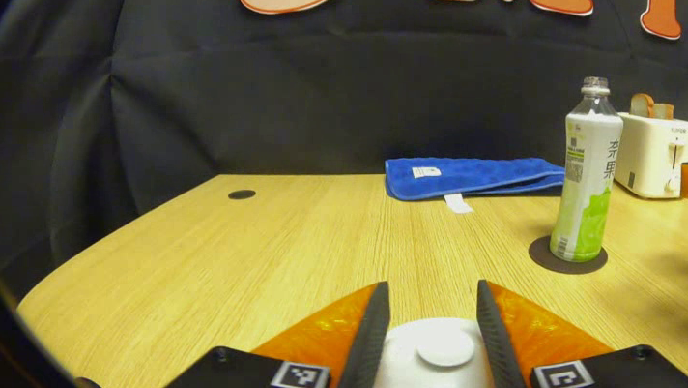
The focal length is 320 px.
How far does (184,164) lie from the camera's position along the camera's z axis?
71.3 centimetres

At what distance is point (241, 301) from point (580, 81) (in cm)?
69.8

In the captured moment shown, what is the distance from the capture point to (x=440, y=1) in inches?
18.30

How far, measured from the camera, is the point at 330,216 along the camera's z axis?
50.0cm

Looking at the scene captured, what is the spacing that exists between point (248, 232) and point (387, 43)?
461 mm

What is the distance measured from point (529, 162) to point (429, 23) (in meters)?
0.377

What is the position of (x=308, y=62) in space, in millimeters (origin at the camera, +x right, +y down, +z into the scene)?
(-86, -297, 581)

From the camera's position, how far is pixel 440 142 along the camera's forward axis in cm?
61.2

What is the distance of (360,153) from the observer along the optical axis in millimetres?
663

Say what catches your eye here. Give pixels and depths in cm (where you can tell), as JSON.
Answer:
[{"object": "folded blue towel", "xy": [473, 176], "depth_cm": 53.8}, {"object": "small knob", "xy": [439, 361]}]

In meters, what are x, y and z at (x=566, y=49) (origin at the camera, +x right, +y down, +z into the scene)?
(0.422, -0.320, 0.425)

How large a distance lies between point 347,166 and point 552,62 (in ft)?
1.664

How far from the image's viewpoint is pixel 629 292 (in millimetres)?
189

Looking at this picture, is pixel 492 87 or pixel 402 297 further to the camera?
pixel 492 87

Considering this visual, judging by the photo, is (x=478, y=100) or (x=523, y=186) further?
(x=478, y=100)

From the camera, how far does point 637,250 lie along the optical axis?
0.243 meters

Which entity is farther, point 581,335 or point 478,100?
point 478,100

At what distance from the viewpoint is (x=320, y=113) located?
632 millimetres
